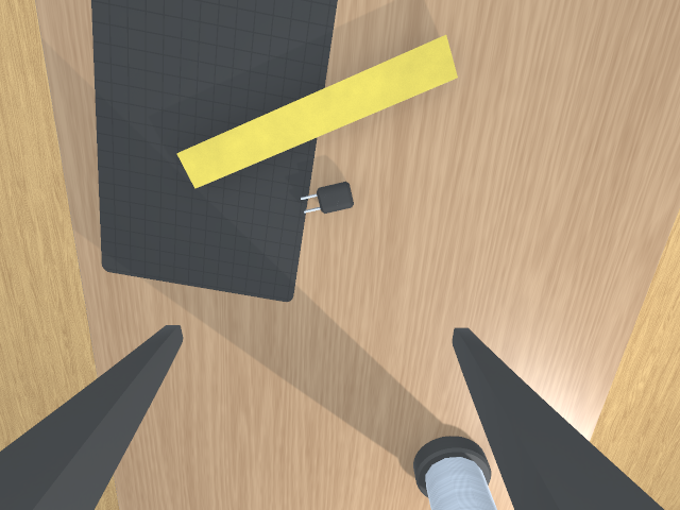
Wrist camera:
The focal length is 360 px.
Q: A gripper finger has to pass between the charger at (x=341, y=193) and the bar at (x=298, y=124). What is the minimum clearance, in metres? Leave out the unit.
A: 0.04
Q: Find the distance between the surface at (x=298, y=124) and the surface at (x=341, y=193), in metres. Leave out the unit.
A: 0.07
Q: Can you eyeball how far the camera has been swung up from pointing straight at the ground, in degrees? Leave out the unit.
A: 19
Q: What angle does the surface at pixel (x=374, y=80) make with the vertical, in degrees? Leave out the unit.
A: 90
